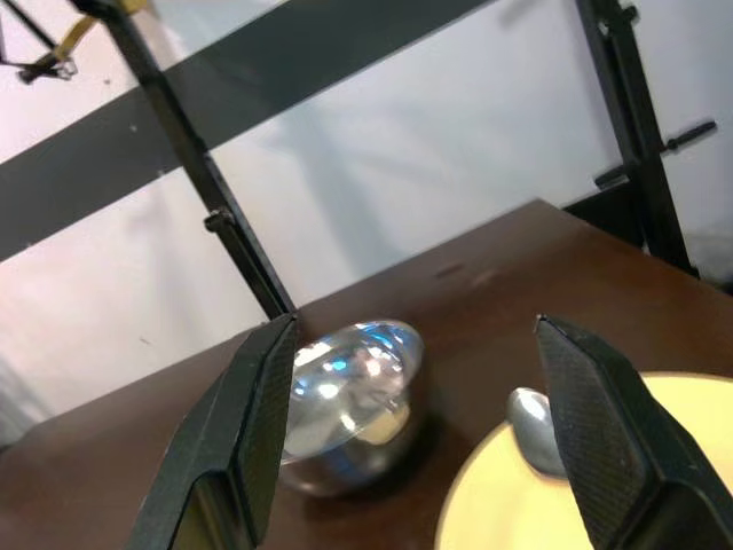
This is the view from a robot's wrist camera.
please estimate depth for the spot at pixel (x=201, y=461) 65 mm.
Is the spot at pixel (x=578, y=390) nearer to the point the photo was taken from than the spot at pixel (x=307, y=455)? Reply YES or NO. YES.
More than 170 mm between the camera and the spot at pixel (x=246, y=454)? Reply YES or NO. NO.
